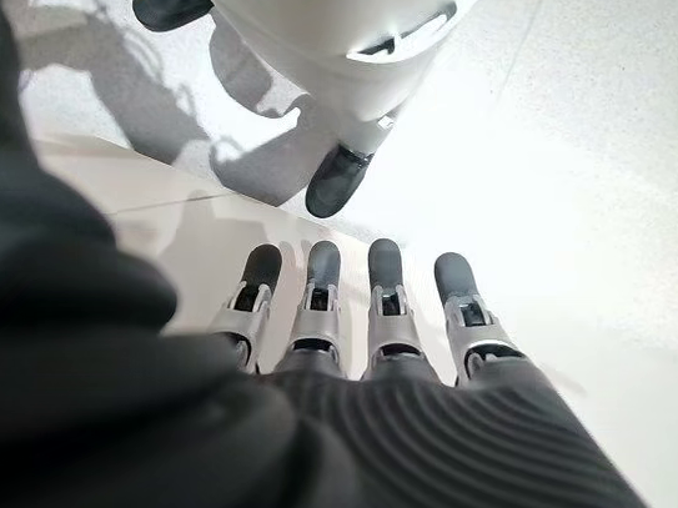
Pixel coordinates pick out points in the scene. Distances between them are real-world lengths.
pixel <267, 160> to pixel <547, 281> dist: 0.453 m
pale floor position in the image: <607, 164>
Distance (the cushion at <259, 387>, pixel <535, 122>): not found
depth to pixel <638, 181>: 0.579 m
